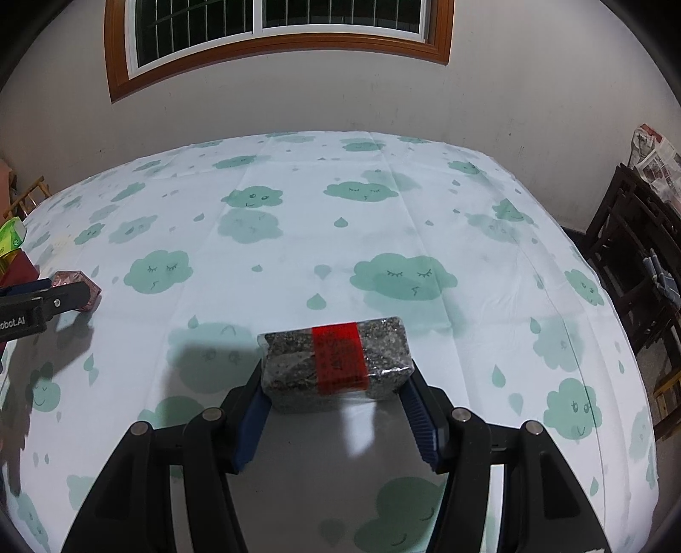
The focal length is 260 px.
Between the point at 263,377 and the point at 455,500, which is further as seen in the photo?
the point at 263,377

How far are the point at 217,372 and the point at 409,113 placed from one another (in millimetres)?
1150

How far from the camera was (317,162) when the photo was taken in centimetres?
30.0

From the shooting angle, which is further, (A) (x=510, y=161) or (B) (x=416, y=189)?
(A) (x=510, y=161)

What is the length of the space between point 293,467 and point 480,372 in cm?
11.0

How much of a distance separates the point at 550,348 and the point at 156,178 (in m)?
0.500

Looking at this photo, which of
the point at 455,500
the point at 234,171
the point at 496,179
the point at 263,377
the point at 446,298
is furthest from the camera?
the point at 496,179

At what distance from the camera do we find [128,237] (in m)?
0.205

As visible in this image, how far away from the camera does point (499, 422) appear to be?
4.25 inches

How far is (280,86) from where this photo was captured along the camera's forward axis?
30.67 inches

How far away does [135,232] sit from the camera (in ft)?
0.691

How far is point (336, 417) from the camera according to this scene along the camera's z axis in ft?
0.374

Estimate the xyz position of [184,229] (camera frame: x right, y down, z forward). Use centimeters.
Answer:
(-14.0, -6.1, 20.9)

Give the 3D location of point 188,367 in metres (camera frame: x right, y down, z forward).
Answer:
(-0.082, 0.041, 0.126)

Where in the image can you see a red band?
[341, 362]

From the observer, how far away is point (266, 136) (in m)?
0.393

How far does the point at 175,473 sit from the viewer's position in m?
0.087

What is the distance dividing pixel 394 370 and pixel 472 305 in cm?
9.9
